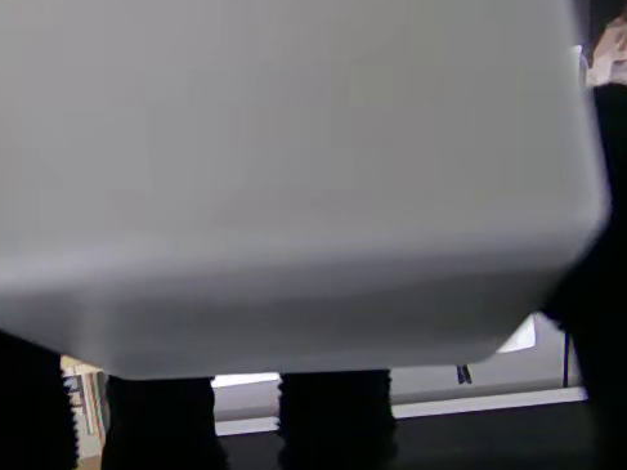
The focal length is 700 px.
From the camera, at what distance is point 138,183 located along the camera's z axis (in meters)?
0.062

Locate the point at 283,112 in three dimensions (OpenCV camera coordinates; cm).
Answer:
(-0.3, -1.1, 6.4)

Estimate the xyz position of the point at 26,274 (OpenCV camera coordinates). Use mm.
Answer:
(-26, 4, 61)

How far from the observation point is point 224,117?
2.53 inches

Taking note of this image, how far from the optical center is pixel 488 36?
6.6 centimetres

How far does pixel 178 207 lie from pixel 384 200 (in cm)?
1.8

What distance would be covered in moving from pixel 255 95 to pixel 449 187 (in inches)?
0.74

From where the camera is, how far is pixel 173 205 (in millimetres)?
61

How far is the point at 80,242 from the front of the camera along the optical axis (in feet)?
0.199

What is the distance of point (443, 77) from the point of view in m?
0.065

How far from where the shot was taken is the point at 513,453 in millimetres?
4206

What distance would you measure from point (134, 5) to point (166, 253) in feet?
0.086

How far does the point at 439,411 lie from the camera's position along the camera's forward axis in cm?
420.7

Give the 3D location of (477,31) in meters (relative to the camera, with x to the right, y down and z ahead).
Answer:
(0.013, -0.017, 0.066)

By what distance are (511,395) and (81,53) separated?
446.4 centimetres

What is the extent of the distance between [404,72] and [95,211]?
3.0cm

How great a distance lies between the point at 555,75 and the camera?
65mm
